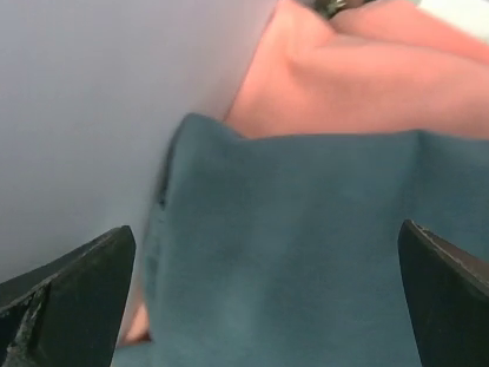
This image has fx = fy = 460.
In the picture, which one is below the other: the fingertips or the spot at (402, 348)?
The spot at (402, 348) appears below the fingertips in the picture.
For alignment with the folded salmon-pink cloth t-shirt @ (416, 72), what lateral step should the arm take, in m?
Probably 0.069 m right.
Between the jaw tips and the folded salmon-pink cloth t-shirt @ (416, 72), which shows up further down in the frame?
In the frame, the jaw tips appear further down.
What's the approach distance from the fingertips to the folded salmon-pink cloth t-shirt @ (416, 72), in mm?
About 92 mm along the axis.
